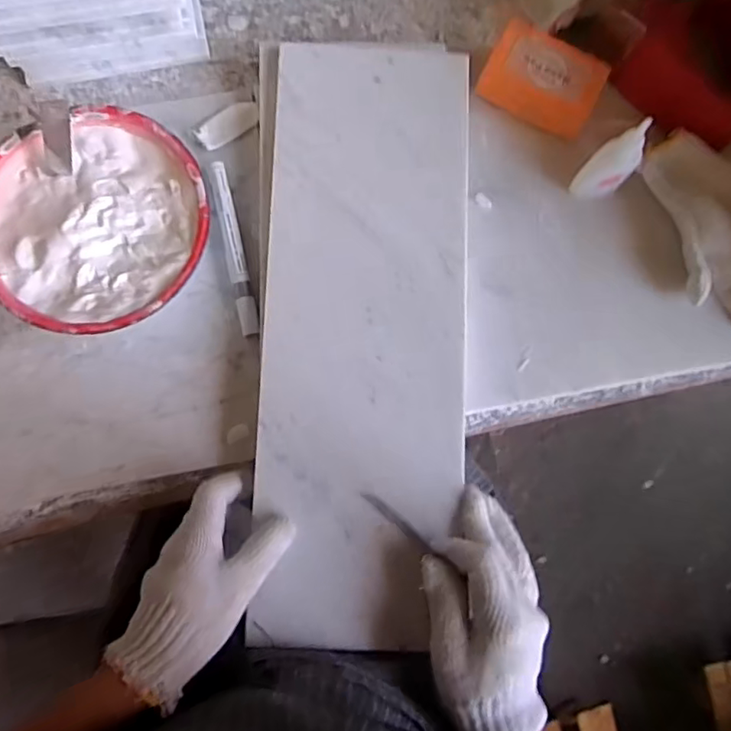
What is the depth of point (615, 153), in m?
0.42
